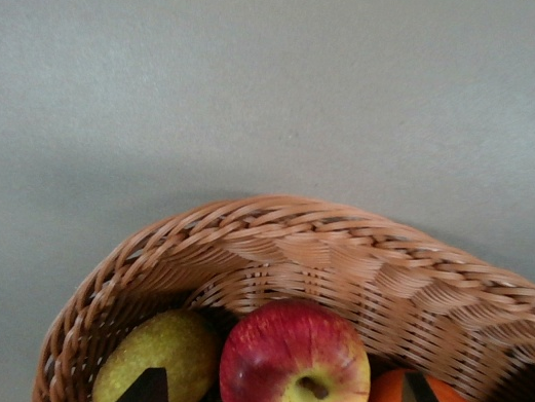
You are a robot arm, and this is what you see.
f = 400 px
Q1. If this photo were mirrored by mistake, on which side of the apple at [294, 360] would the green fruit at [178, 341] appear, right or left? Format: JSON
A1. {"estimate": "right"}

Q2. From the viewpoint of someone looking back toward the camera, is the green fruit at [178, 341] on their left or right? Format: JSON
A2. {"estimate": "right"}

